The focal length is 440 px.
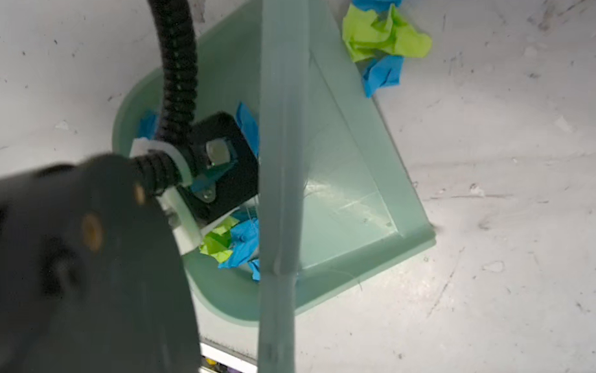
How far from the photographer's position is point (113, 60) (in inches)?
9.85

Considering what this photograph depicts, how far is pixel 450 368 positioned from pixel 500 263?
0.066 meters

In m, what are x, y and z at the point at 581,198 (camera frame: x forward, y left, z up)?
(0.223, -0.137, -0.006)

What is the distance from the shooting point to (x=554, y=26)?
0.687 ft

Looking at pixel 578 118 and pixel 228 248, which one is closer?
pixel 578 118

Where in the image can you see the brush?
(282, 137)

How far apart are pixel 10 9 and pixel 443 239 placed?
0.914 feet

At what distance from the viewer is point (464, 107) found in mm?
223

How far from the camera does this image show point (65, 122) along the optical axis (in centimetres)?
26.5

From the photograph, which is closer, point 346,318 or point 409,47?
point 409,47

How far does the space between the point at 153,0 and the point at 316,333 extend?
0.207 m

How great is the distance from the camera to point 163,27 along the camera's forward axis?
0.116m

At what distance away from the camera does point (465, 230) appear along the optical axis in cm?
23.6

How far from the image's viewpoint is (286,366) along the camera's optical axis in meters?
0.084

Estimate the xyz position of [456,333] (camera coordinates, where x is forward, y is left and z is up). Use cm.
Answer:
(25.0, -8.9, -7.8)

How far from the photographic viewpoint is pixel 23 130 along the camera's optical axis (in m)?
0.272

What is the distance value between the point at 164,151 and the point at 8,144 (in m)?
0.218
